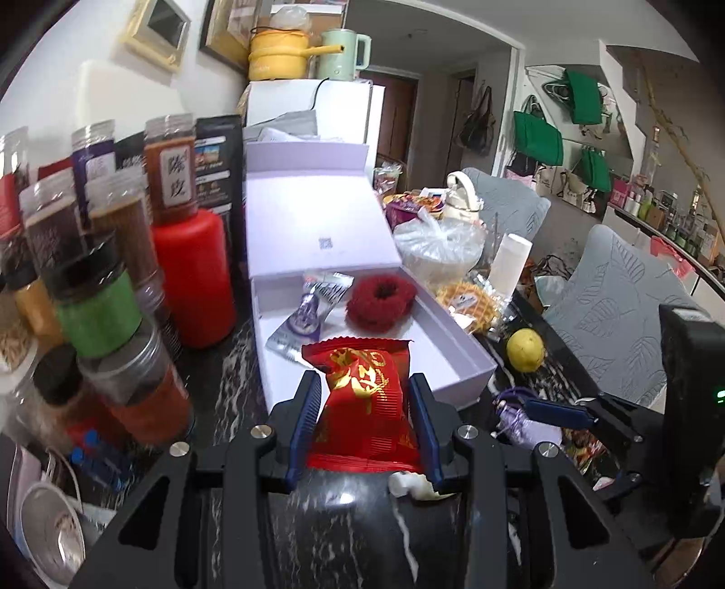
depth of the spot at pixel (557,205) Its depth is about 1792 mm.
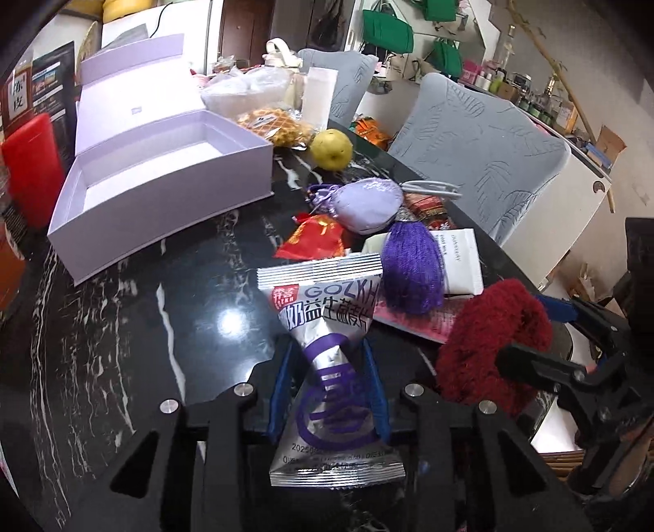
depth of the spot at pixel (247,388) Its depth is about 78 mm.
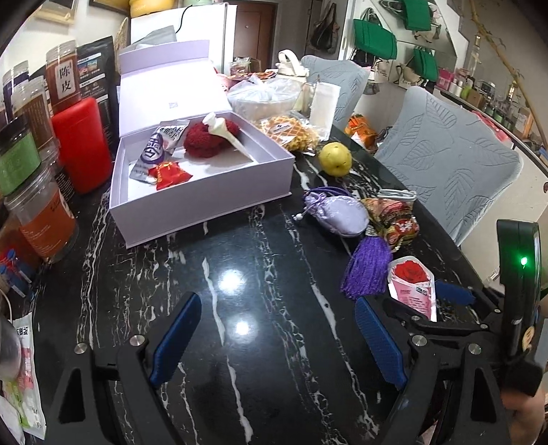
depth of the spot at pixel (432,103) Its depth is about 474 mm.
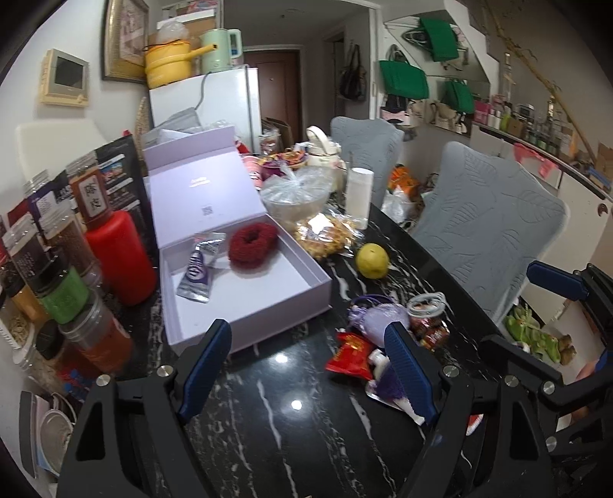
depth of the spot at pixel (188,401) Its depth is about 61 mm.
